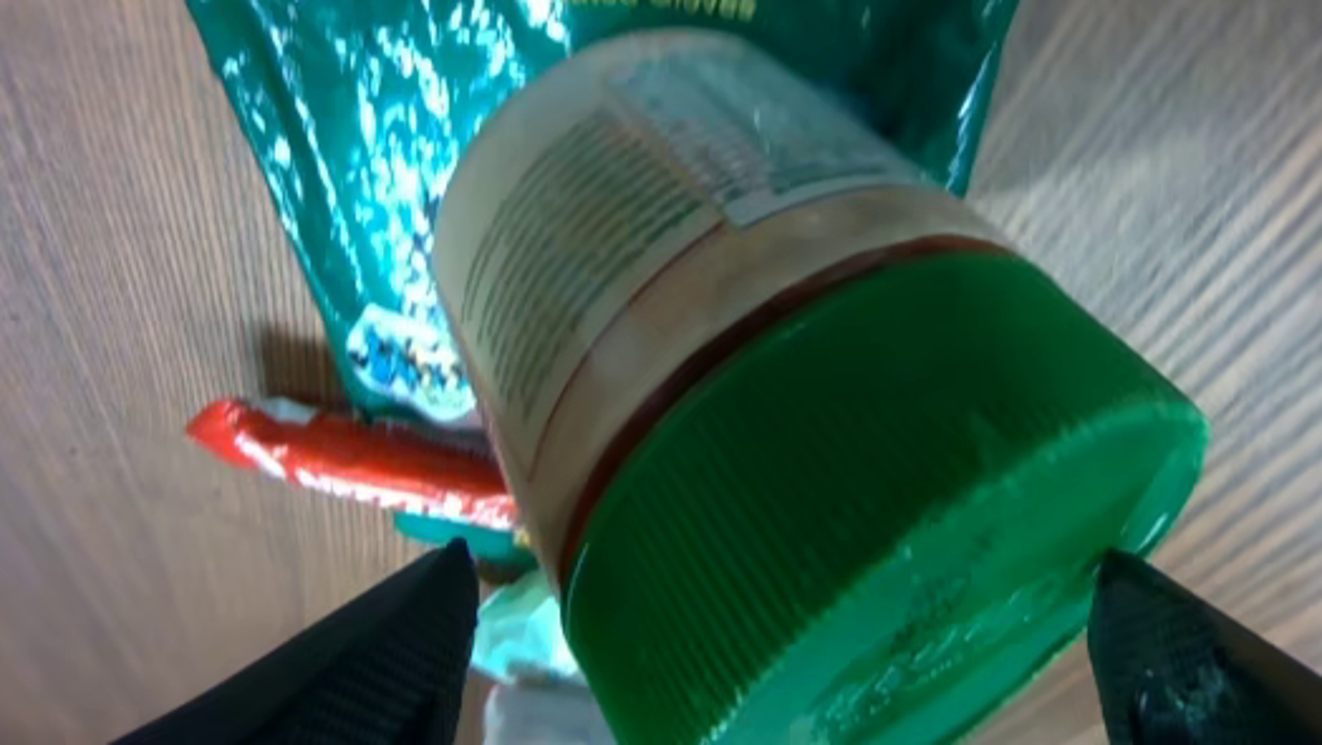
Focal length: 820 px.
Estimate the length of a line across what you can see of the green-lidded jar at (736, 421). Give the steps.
Physical span ≈ 10.3 cm
Opposite edges: (458, 177), (1028, 679)
Span in pixels = √((1028 - 458)² + (679 - 177)²) = 760 px
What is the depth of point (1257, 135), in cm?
13.7
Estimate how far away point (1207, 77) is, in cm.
13.2
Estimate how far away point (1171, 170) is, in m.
0.143
